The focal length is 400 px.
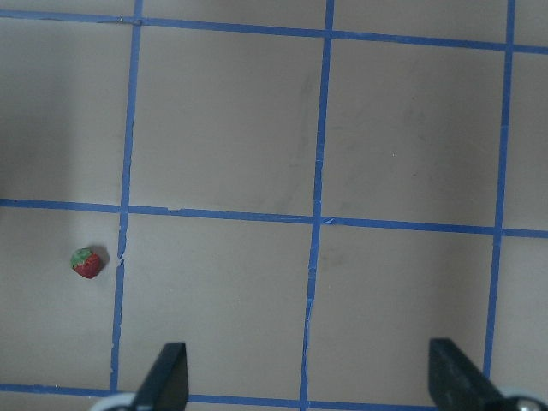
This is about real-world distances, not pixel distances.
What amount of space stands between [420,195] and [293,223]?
168 mm

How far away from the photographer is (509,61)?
20.17 inches

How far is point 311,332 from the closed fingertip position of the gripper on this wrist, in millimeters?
363

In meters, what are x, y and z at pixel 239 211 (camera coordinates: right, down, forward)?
(-0.045, 0.005, 0.505)

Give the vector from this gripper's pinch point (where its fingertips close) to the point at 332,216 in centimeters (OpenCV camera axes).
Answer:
(6.1, -4.6, 34.7)

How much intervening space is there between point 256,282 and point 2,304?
321 millimetres

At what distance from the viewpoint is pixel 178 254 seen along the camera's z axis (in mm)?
503

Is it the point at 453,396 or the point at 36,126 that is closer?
the point at 453,396

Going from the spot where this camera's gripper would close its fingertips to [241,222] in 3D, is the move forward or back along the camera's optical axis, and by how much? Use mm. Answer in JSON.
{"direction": "forward", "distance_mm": 345}

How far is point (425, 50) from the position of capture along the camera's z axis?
1.674 ft

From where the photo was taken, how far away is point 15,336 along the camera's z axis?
1.633 feet

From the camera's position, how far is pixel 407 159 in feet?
1.673

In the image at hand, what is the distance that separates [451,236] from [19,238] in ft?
1.802

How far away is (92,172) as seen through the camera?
0.501m

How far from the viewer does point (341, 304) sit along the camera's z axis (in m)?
0.508

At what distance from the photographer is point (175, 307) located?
503mm

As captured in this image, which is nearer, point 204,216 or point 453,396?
point 453,396

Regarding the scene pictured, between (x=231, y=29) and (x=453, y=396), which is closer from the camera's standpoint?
(x=453, y=396)

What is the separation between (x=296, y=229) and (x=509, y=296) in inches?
11.43

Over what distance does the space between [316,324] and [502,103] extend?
373 mm

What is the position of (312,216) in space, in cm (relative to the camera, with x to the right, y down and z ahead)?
(4.8, 1.2, 50.7)

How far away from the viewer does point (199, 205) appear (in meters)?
0.504

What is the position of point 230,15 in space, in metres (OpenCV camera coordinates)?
(-0.056, -0.244, 0.505)

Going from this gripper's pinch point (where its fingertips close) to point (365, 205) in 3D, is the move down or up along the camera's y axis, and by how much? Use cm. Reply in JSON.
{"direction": "up", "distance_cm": 6.0}

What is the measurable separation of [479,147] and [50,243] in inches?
22.04
